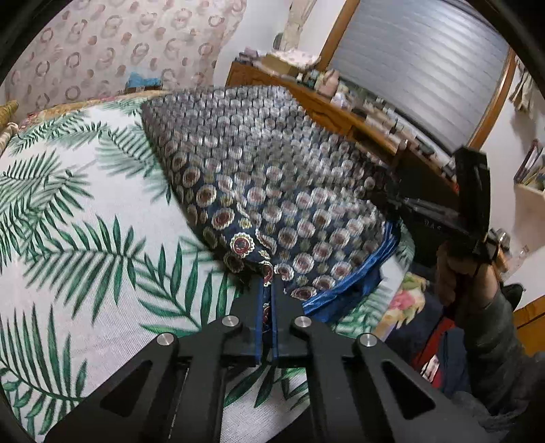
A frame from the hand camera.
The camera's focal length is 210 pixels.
Which one's further back, the navy patterned garment at (259,170) or the point at (272,258)? Answer: the navy patterned garment at (259,170)
